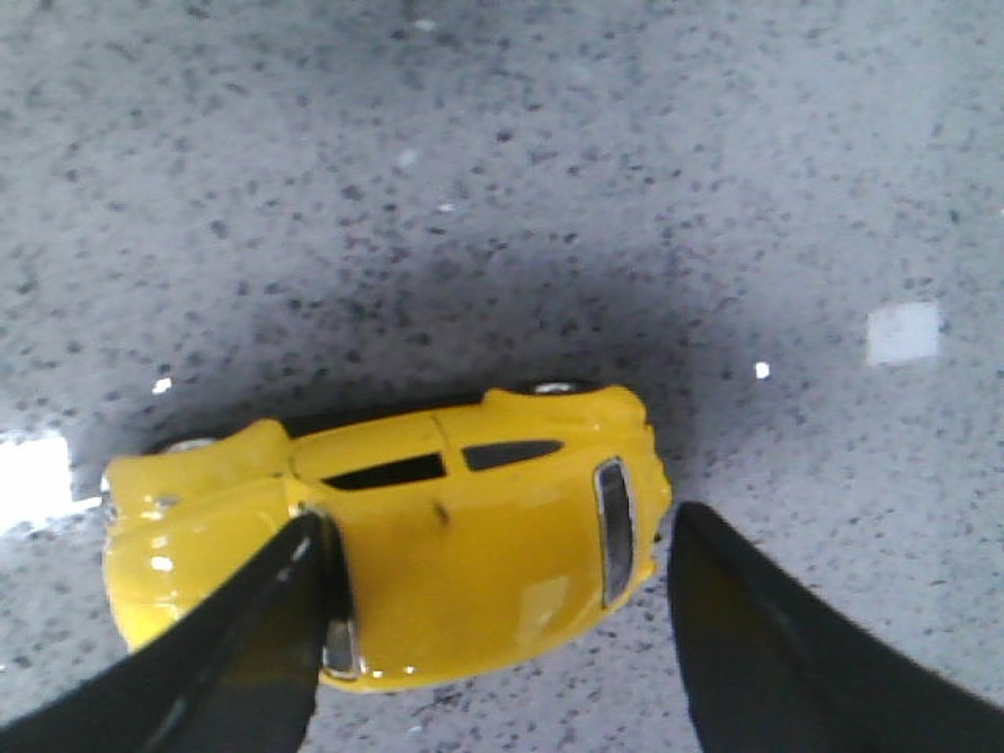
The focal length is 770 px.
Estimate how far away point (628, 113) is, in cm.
15.5
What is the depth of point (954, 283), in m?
0.179
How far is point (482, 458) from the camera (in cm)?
12.0
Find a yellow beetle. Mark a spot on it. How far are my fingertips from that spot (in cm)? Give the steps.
Where the fingertips would meet: at (511, 568), depth ~ 11.7 cm
Yellow beetle: at (496, 518), depth ~ 11.4 cm
Ahead = object depth - fingertip depth = 11.4 - 11.7 = -0.3 cm
Right of the fingertips ~ -0.2 cm
Down from the fingertips ~ -0.8 cm
Distance = sqrt(ahead**2 + right**2 + down**2) = sqrt((-0.3)**2 + (-0.2)**2 + (-0.8)**2) = 0.9 cm
